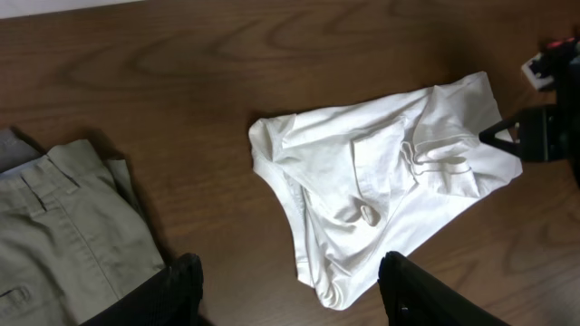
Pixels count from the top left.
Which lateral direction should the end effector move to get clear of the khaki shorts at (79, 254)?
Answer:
Right
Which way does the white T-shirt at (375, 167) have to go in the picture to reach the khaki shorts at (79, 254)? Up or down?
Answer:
Down
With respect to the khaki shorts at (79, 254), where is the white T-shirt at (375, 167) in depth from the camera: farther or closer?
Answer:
Farther
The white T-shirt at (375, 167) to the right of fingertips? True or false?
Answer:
True
